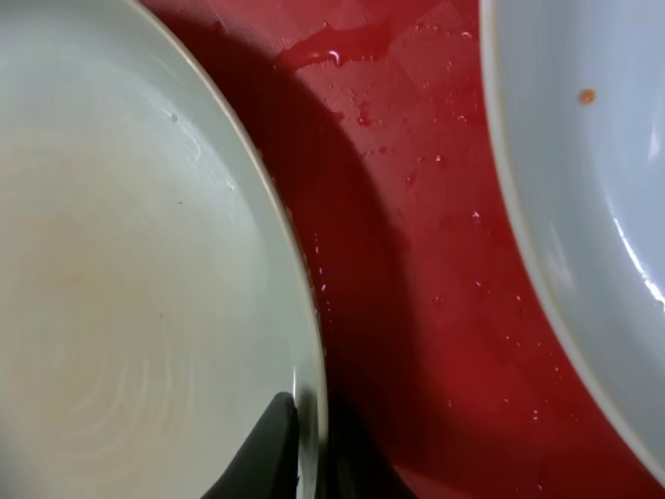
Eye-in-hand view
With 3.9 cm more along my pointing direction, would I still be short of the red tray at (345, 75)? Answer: No
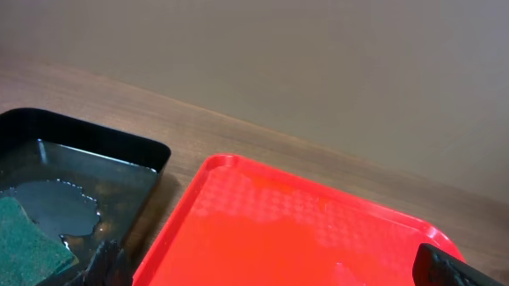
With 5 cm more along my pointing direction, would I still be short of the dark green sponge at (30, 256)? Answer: Yes
